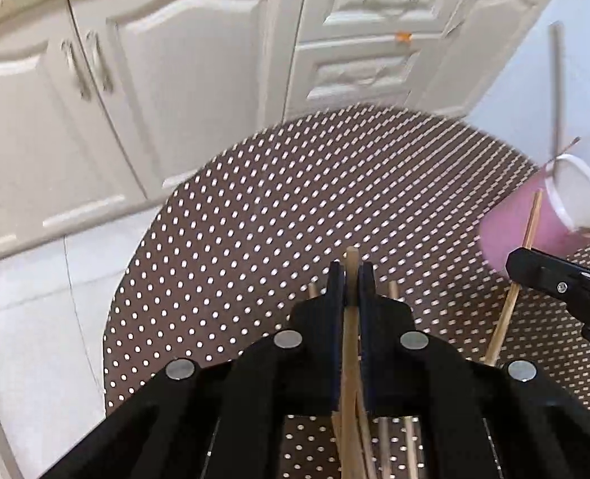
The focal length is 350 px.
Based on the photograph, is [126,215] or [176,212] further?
[126,215]

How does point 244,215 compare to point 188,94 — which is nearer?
point 244,215

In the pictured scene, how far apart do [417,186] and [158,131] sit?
58.5cm

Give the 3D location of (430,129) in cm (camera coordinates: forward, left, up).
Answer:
(34.6, -14.7, 12.0)

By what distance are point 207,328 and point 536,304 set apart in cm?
30.0

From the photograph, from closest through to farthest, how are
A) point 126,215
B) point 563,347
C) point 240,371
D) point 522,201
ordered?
point 240,371 → point 522,201 → point 563,347 → point 126,215

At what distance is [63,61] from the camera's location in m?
0.42

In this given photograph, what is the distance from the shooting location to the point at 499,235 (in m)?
0.27

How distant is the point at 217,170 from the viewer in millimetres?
299

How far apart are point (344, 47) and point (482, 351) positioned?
2.113ft

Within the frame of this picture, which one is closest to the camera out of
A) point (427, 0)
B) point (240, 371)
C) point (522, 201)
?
point (240, 371)

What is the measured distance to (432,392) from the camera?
62 millimetres

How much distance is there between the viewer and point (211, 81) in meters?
0.62

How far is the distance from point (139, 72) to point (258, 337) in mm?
514

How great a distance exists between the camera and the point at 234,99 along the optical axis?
69.1cm

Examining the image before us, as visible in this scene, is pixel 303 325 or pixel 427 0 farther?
pixel 427 0

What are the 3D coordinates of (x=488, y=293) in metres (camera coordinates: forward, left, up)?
(0.283, -0.174, -0.056)

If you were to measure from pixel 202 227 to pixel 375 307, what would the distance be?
0.21 m

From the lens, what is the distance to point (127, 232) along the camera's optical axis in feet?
3.13

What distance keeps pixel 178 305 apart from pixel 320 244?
125 millimetres

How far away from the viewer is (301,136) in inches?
12.66

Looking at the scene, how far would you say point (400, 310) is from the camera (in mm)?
90

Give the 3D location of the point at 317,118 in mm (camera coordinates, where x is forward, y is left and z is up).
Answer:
(333, -21, 120)
